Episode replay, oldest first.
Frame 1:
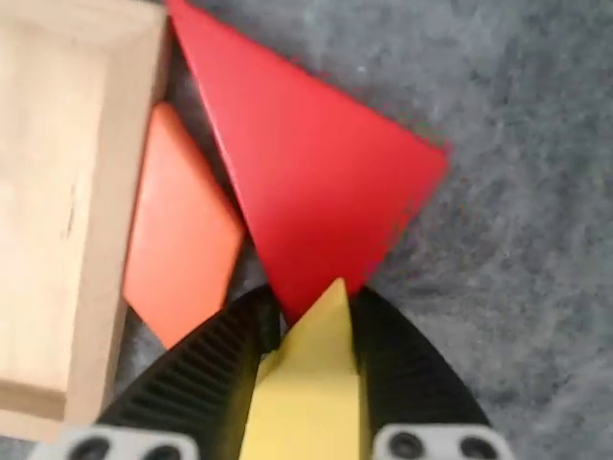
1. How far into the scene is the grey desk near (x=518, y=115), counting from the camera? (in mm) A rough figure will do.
Around 106 millimeters.
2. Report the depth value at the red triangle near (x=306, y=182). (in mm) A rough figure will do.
Around 103 millimeters.
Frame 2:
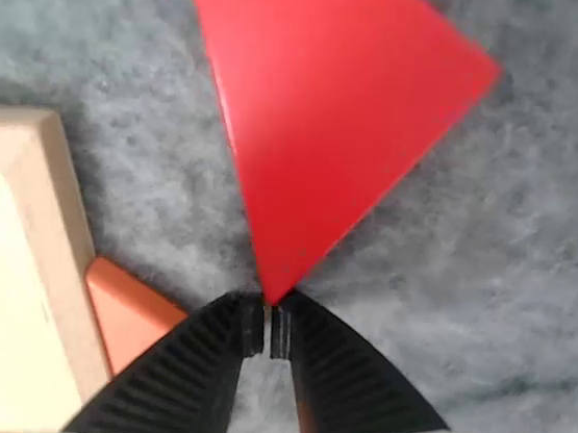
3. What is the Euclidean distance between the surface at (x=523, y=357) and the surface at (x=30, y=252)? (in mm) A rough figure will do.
Around 128 millimeters.
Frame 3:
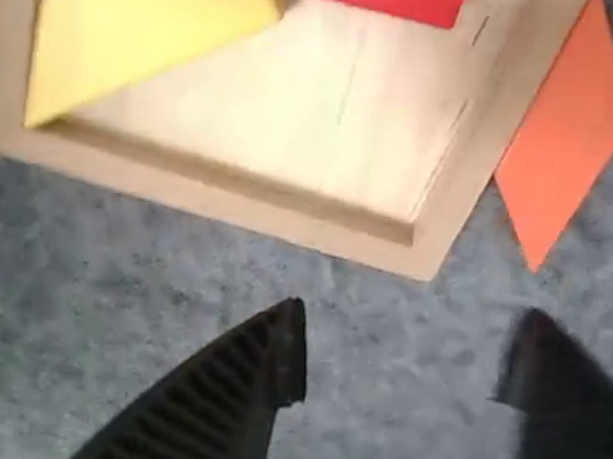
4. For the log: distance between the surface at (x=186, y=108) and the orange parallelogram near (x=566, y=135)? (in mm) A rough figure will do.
Around 97 millimeters.
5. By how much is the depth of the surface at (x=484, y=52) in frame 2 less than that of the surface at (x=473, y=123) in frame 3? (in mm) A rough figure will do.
77 millimeters.
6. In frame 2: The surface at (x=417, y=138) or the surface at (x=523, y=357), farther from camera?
The surface at (x=523, y=357).
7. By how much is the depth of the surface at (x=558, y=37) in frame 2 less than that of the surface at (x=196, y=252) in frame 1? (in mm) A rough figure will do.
21 millimeters.
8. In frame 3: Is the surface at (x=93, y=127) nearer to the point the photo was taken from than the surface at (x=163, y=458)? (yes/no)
No.
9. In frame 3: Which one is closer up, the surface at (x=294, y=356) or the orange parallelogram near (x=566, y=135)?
The surface at (x=294, y=356).
